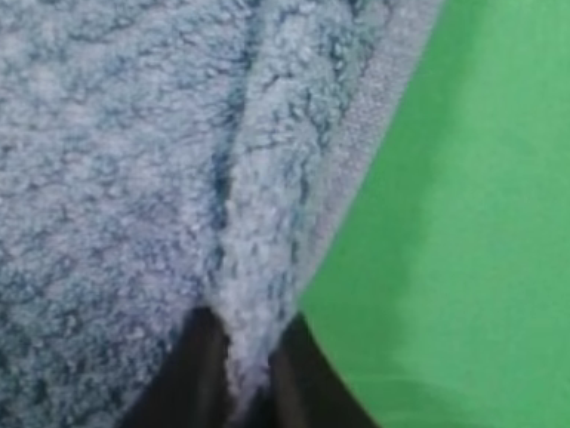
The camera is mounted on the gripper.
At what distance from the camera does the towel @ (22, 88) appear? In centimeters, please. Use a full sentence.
Seen from the camera, the towel @ (22, 88) lies at a depth of 14.7 cm.
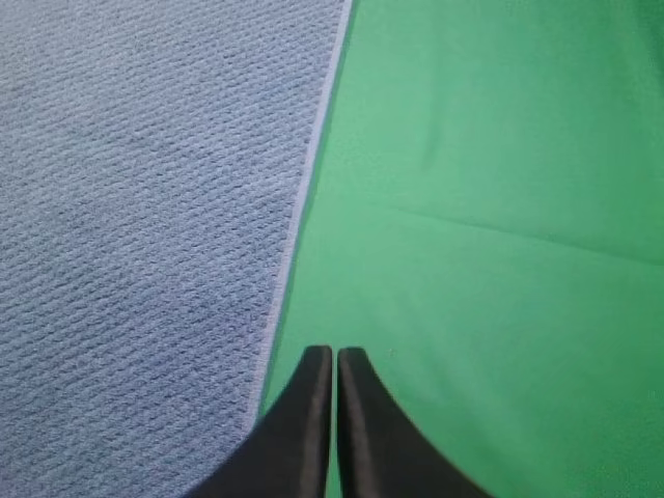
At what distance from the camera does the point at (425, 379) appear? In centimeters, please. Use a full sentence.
Seen from the camera, the point at (425, 379) lies at a depth of 38.6 cm.
